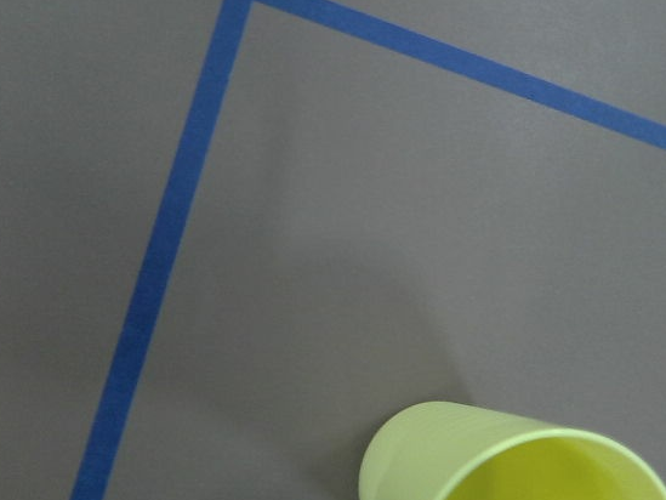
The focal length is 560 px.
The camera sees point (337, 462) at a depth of 20.2 centimeters.
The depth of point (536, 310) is 21.9 centimeters.
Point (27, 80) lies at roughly 18.9 centimeters from the camera.
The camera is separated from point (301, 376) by 20.1 centimeters.
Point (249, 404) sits 19.7 centimeters from the camera.
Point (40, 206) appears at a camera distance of 18.8 centimeters.
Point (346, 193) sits 20.7 centimeters from the camera.
